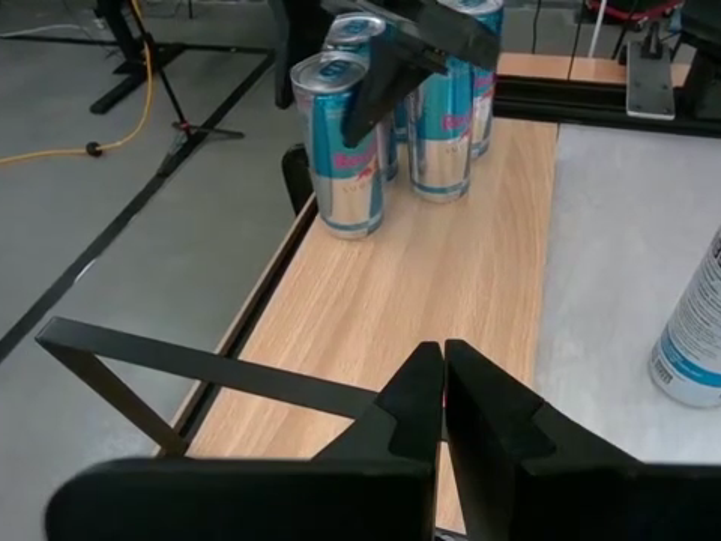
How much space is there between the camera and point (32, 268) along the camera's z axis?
1.785 meters

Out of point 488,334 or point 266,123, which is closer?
point 488,334

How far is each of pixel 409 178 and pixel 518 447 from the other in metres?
0.381

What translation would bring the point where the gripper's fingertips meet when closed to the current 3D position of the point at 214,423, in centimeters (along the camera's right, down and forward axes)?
(-10.7, 7.4, 19.7)

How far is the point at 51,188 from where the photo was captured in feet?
6.894

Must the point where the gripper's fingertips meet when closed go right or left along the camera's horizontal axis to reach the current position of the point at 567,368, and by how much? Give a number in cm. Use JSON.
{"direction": "right", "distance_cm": 13.6}

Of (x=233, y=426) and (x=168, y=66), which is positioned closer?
(x=233, y=426)

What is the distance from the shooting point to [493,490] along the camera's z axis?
6.5 centimetres

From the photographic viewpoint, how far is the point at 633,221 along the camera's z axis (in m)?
0.439

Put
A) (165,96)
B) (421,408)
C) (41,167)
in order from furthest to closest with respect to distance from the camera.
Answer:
(165,96) → (41,167) → (421,408)

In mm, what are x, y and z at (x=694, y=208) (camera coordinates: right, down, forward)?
(319, -59, 441)

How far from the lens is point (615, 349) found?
13.99 inches

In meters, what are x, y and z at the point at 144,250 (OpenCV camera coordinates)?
(-0.763, -0.071, 1.776)

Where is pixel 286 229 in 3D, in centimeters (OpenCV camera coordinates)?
(-26.2, -14.7, 176.3)

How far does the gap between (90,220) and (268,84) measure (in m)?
1.103

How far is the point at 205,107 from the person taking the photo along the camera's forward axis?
242.1 centimetres

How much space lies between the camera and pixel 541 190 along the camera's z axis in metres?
0.415

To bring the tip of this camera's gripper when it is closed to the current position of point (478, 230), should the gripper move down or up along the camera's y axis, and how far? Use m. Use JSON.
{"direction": "up", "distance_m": 0.052}

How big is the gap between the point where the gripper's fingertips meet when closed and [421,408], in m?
0.038

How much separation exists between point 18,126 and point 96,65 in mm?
626

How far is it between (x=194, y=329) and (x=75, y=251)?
65.9 cm

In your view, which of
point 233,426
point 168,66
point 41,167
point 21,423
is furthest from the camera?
point 168,66

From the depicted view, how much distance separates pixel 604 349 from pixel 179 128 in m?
2.275

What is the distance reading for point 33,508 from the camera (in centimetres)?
120.0

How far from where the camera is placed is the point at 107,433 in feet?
4.296

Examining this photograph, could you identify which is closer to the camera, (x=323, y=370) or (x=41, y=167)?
(x=323, y=370)

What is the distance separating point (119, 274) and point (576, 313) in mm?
1659
